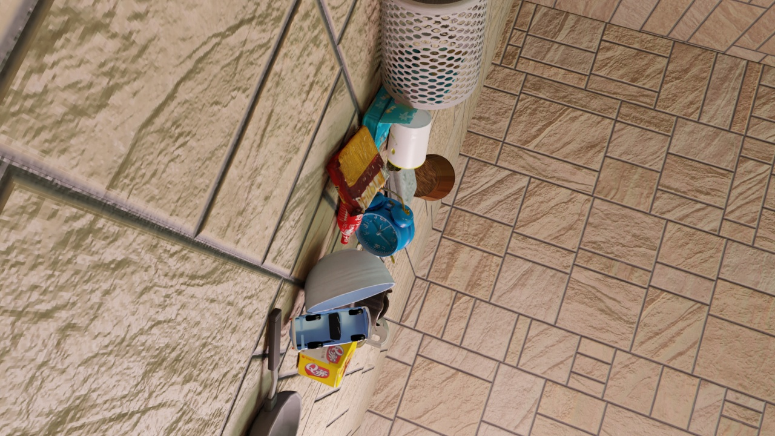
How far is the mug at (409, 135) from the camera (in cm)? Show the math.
Edges: (417, 109), (407, 169)
True size ~ 12.3 cm
Size in the image = sqrt((417 - 407)**2 + (169 - 109)**2) = 61 px
Focal length ~ 560 px
Distance = focal length * true size / size in the image = 560 * 12.3 / 61 = 112.9 cm
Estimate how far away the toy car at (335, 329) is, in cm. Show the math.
Edges: (290, 334), (370, 321)
True size ~ 13.0 cm
Size in the image = sqrt((370 - 290)**2 + (334 - 321)**2) = 81 px
Distance = focal length * true size / size in the image = 560 * 13.0 / 81 = 89.9 cm
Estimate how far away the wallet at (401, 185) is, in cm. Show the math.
Edges: (409, 169), (410, 207)
True size ~ 8.6 cm
Size in the image = sqrt((410 - 409)**2 + (207 - 169)**2) = 38 px
Distance = focal length * true size / size in the image = 560 * 8.6 / 38 = 126.7 cm
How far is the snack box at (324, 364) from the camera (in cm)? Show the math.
Edges: (297, 356), (352, 356)
True size ~ 10.5 cm
Size in the image = 352 - 297 = 55 px
Distance = focal length * true size / size in the image = 560 * 10.5 / 55 = 106.9 cm
